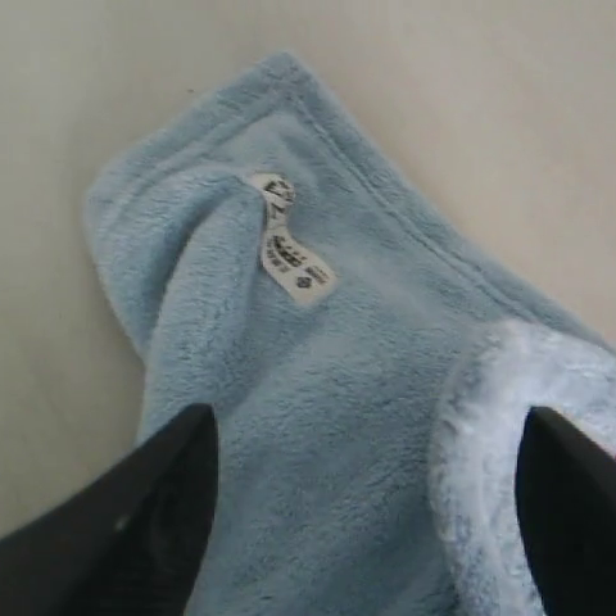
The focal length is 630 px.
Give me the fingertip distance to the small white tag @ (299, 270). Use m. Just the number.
0.134
